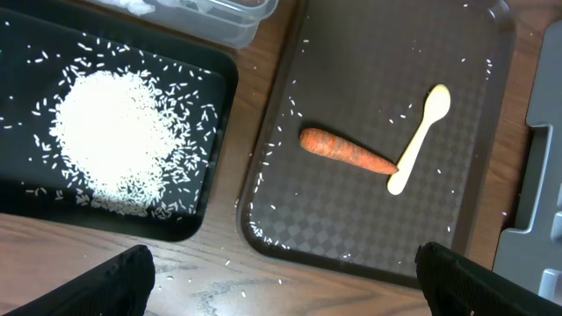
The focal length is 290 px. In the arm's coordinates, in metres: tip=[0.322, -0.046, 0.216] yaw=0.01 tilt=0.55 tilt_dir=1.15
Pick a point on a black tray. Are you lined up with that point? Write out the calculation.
Black tray: at (51, 25)
Going straight down, the gripper lands at: (231, 197)
Error right in the image ≈ -0.176 m
Error up in the image ≈ 0.170 m
Image right, in the arm's axes = (cos(yaw), sin(yaw)) = (cos(0.01), sin(0.01)) = (1.000, 0.010)
Image up, in the arm's axes = (-sin(yaw), cos(yaw)) = (-0.010, 1.000)
Move = error right * image right + error up * image up = -0.176 * (1.000, 0.010) + 0.170 * (-0.010, 1.000) = (-0.178, 0.168) m
Goal = tip + move = (0.322, -0.046) + (-0.178, 0.168) = (0.144, 0.122) m
Length of the move = sqrt((-0.178)^2 + 0.168^2) = 0.245 m
Lined up (within 0.02 m)? 0.245 >= 0.02, so no
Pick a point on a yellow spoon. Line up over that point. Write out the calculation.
Yellow spoon: at (437, 102)
Going straight down, the gripper lands at: (231, 197)
Error right in the image ≈ 0.263 m
Error up in the image ≈ 0.120 m
Image right, in the arm's axes = (cos(yaw), sin(yaw)) = (cos(0.01), sin(0.01)) = (1.000, 0.010)
Image up, in the arm's axes = (-sin(yaw), cos(yaw)) = (-0.010, 1.000)
Move = error right * image right + error up * image up = 0.263 * (1.000, 0.010) + 0.120 * (-0.010, 1.000) = (0.262, 0.123) m
Goal = tip + move = (0.322, -0.046) + (0.262, 0.123) = (0.584, 0.077) m
Length of the move = sqrt(0.262^2 + 0.123^2) = 0.289 m
Lined up already (within 0.02 m)? 0.289 >= 0.02, so no
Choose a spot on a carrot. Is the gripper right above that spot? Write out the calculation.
Carrot: at (327, 145)
Going straight down, the gripper lands at: (231, 197)
Error right in the image ≈ 0.101 m
Error up in the image ≈ 0.058 m
Image right, in the arm's axes = (cos(yaw), sin(yaw)) = (cos(0.01), sin(0.01)) = (1.000, 0.010)
Image up, in the arm's axes = (-sin(yaw), cos(yaw)) = (-0.010, 1.000)
Move = error right * image right + error up * image up = 0.101 * (1.000, 0.010) + 0.058 * (-0.010, 1.000) = (0.100, 0.059) m
Goal = tip + move = (0.322, -0.046) + (0.100, 0.059) = (0.422, 0.013) m
Length of the move = sqrt(0.100^2 + 0.059^2) = 0.116 m
Lined up (within 0.02 m)? 0.116 >= 0.02, so no
